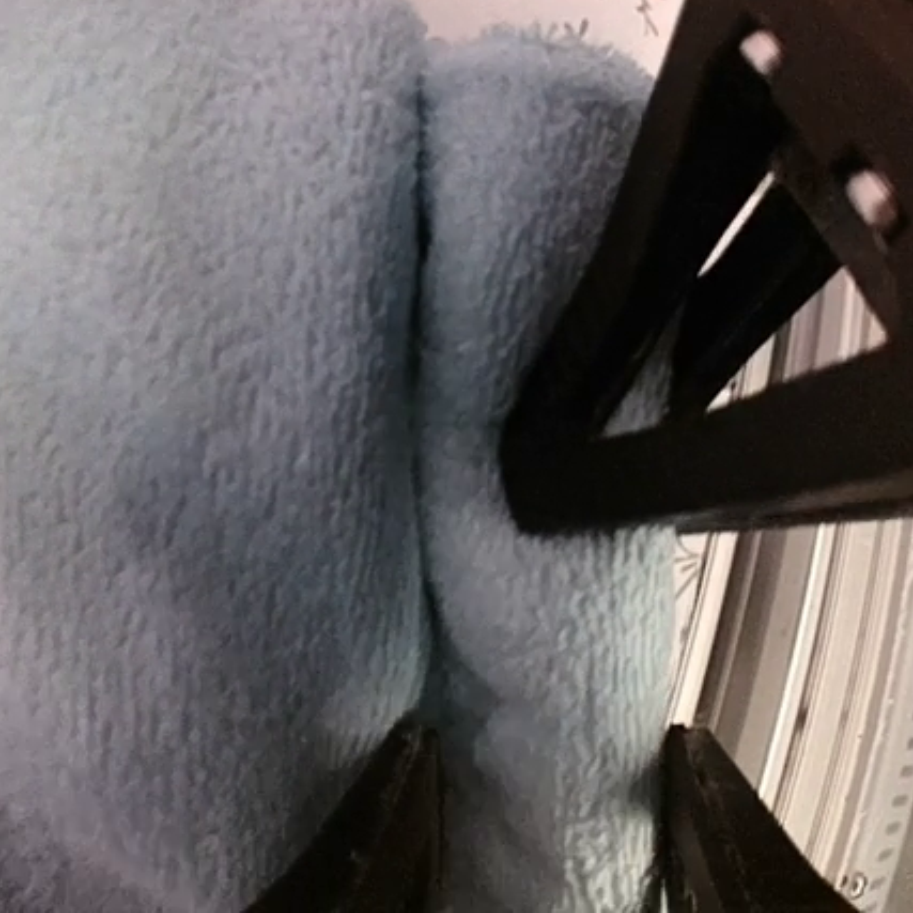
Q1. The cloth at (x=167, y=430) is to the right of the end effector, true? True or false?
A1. false

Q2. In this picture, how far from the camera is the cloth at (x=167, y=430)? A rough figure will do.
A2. 7 cm

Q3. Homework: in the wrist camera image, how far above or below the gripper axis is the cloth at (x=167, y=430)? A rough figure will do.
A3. 6 cm up

